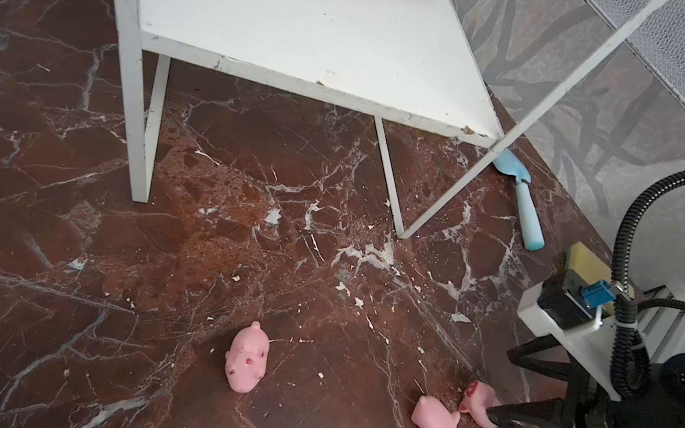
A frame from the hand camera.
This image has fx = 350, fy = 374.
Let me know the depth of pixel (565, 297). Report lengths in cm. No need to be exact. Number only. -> 26
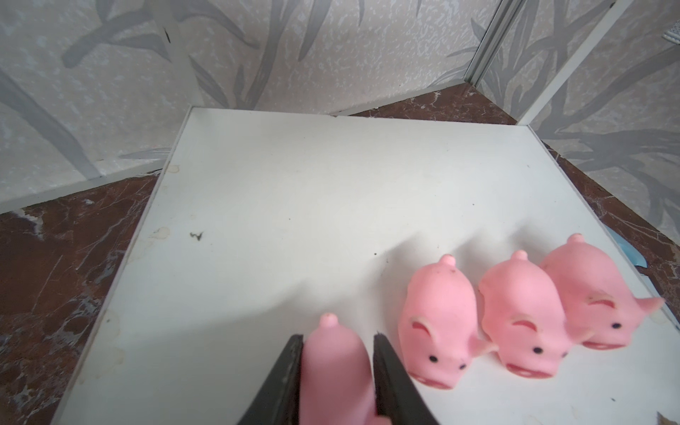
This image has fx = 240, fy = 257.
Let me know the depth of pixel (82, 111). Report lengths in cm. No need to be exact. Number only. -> 30
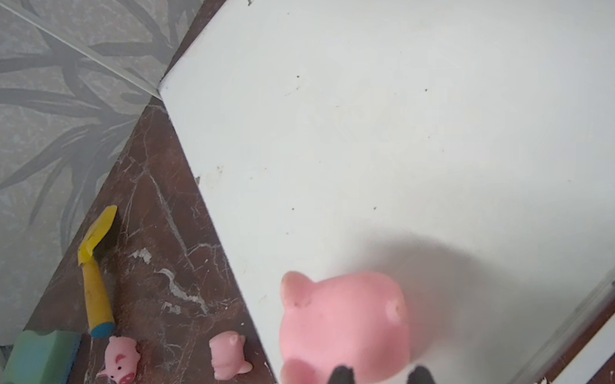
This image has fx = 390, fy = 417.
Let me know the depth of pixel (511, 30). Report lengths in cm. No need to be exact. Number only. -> 13
